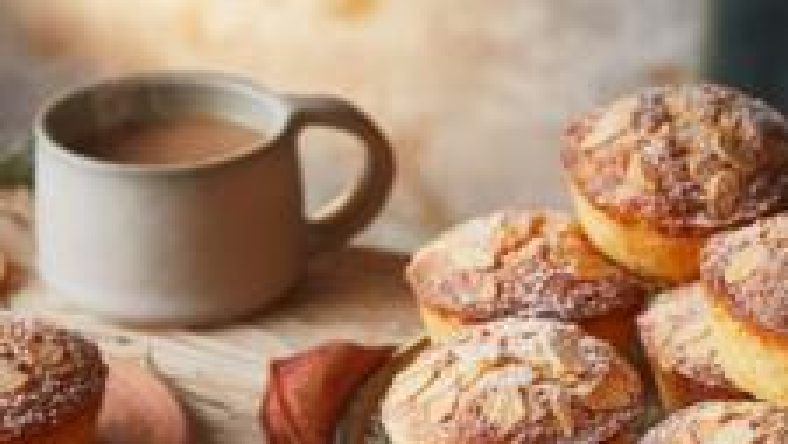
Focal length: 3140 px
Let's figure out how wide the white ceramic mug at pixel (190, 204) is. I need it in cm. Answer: Approx. 8.3 centimeters.
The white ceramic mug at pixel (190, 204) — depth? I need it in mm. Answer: Approx. 1015 millimeters.
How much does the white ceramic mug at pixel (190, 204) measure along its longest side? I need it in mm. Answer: Approx. 117 millimeters.
